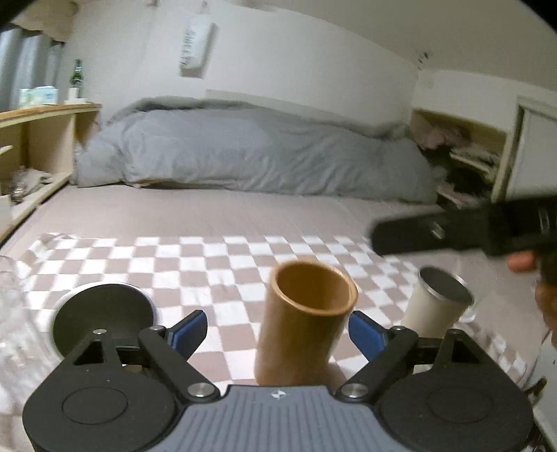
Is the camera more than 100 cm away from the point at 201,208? No
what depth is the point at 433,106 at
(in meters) 1.332 m
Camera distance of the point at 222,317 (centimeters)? 30.7 cm
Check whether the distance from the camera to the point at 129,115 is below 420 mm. No
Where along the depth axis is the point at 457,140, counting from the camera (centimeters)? 137.7 cm
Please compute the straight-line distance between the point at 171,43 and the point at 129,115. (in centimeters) 44.5 cm
